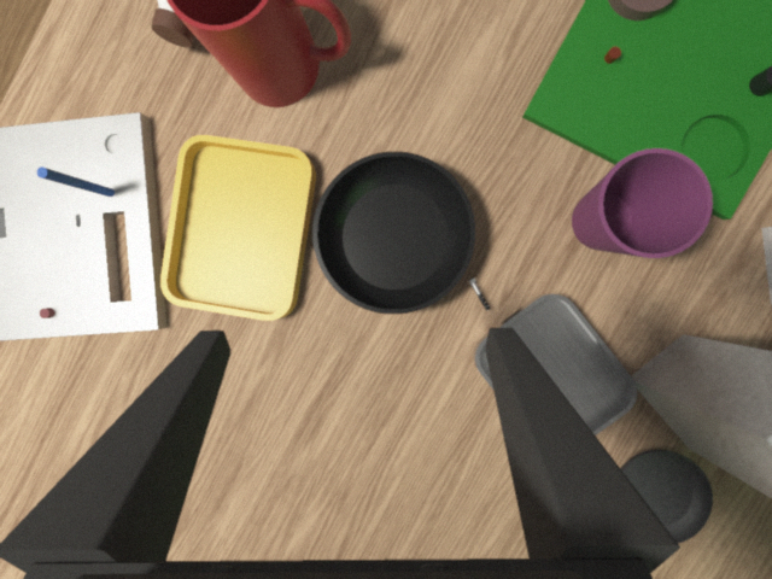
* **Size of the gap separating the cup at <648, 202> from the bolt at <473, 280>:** 3.5 inches
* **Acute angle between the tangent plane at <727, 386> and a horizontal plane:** 90°
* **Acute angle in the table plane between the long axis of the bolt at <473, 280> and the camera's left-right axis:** 61°
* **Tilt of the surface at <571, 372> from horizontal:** 0°
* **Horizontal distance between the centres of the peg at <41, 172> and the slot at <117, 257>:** 2.2 inches
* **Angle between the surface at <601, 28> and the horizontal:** 0°
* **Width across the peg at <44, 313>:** 0.4 inches
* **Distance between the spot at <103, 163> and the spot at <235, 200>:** 4.7 inches
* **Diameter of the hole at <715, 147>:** 2.1 inches
